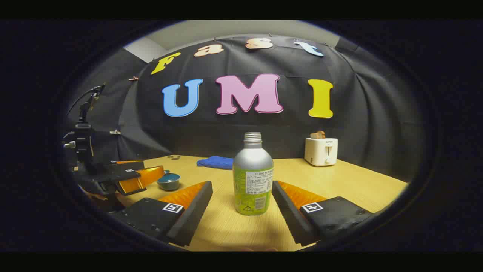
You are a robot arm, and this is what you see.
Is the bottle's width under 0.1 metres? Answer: Yes
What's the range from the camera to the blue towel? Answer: Approximately 0.549 metres
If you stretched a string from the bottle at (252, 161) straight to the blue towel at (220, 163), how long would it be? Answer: Approximately 0.411 metres
